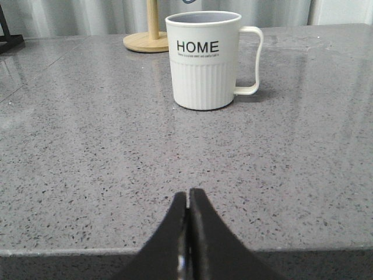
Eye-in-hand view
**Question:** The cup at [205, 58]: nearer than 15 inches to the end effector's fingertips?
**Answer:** Yes

